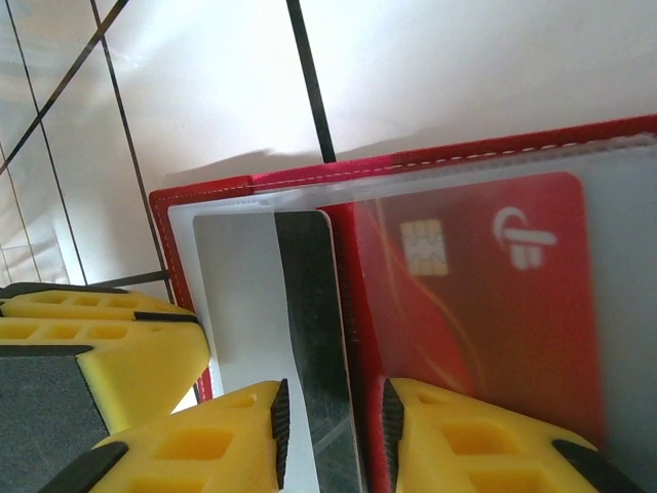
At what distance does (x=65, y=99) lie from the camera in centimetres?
19.7

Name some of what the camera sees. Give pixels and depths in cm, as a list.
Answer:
- red chip card [472,298]: 7.5 cm

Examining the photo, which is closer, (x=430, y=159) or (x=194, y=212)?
(x=430, y=159)

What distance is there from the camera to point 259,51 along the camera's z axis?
4.17 inches

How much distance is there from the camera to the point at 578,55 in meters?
0.06

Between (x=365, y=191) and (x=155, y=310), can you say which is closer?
(x=365, y=191)

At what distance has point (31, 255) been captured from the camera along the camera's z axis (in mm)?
301

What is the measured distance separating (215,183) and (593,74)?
99mm

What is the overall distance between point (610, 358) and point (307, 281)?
6.2 cm

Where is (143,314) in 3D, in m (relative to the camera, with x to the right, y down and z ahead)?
(-0.063, 0.022, 0.137)

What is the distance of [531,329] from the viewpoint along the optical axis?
0.230 feet

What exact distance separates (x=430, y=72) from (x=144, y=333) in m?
0.10

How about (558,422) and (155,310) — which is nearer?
(558,422)

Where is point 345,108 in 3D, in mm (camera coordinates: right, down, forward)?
(4, -32, 92)

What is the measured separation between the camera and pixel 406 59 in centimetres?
8.0

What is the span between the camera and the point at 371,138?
0.293 ft

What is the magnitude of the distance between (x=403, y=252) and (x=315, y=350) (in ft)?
0.12

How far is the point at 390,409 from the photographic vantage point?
8.5 centimetres
